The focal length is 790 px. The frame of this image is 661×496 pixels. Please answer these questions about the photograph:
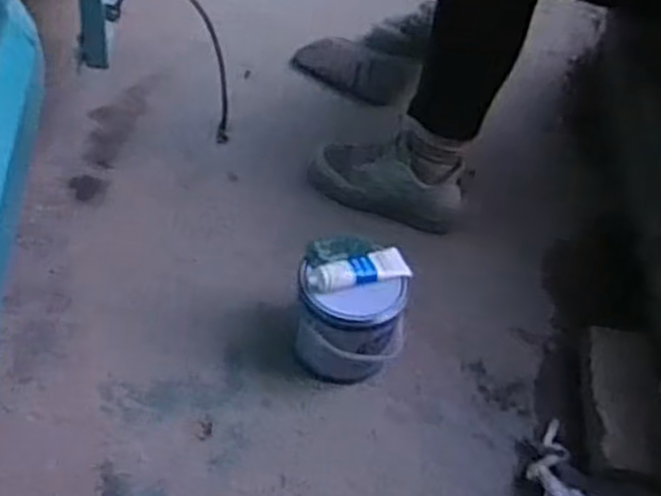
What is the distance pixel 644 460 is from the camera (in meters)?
1.138

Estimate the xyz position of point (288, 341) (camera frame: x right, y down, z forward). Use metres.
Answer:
(-0.072, 0.153, 1.283)

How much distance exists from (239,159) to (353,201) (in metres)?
0.253

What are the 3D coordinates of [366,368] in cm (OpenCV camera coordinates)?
(4.9, 18.5, 121.8)

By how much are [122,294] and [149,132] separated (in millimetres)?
413

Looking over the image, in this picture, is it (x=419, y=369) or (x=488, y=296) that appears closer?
(x=419, y=369)

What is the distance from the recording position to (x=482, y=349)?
1.313 m

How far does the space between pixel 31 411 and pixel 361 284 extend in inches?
21.15

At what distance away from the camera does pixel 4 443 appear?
1100mm

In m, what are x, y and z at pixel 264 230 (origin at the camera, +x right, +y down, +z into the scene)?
(-0.127, -0.032, 1.461)

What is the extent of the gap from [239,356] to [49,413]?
0.314 m

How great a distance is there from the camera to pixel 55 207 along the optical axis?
1.392 m

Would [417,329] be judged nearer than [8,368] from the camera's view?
No

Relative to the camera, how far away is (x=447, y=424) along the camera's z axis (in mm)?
1204

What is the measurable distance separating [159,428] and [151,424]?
1.4 centimetres

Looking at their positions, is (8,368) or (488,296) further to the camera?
(488,296)

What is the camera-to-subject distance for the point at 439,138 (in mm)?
1408

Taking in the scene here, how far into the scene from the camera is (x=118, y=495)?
1.069 m

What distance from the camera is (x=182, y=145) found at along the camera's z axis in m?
1.553

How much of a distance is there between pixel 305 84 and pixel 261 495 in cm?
97.2

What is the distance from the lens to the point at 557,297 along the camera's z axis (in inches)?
55.14
